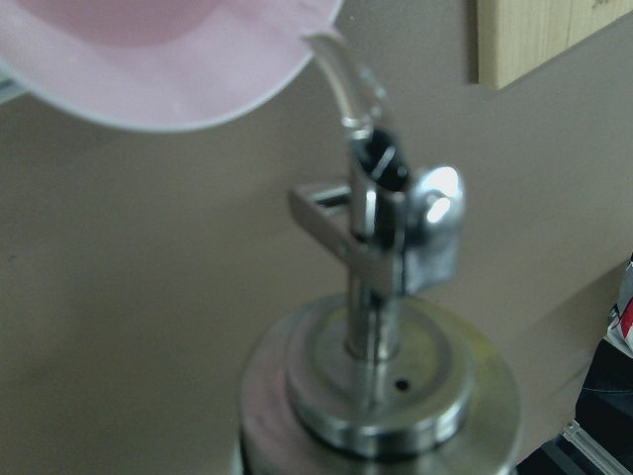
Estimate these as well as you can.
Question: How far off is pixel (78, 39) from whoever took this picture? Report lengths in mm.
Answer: About 113mm.

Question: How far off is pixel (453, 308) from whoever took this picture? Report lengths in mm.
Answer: About 466mm.

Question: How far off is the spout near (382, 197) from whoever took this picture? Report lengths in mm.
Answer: About 100mm.

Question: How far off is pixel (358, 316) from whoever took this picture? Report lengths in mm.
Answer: About 124mm.

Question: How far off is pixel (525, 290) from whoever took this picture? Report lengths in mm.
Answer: About 530mm.

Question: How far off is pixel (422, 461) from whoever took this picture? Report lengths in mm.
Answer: About 116mm.

